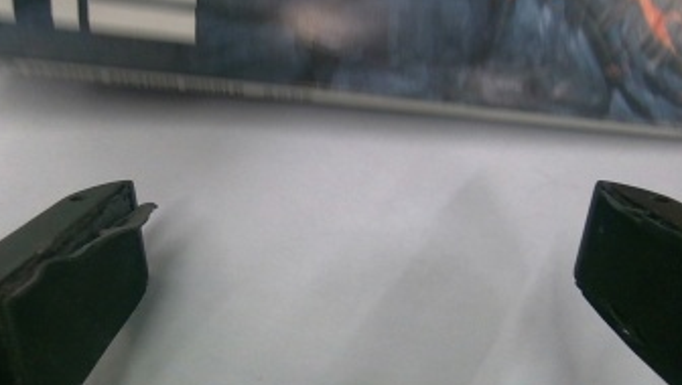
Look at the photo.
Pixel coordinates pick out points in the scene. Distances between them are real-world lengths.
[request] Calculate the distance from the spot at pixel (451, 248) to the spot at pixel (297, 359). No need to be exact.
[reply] 5 cm
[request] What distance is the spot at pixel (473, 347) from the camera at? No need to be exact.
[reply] 10 cm
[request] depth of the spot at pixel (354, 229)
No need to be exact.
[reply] 11 cm
